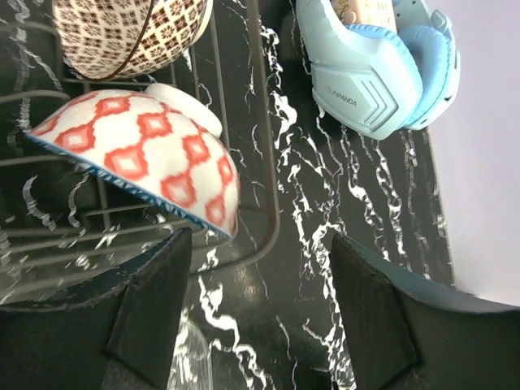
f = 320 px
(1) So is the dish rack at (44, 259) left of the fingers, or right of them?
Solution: left
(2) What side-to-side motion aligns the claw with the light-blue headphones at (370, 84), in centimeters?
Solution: 10.1 centimeters to the right
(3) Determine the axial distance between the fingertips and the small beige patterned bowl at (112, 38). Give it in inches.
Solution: 4.3 inches
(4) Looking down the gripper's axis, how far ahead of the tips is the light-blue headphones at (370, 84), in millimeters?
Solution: 185 millimeters
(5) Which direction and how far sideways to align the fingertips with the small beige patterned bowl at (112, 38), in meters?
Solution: 0.086 meters to the left
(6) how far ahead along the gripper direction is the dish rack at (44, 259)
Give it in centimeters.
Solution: 2.9 centimeters
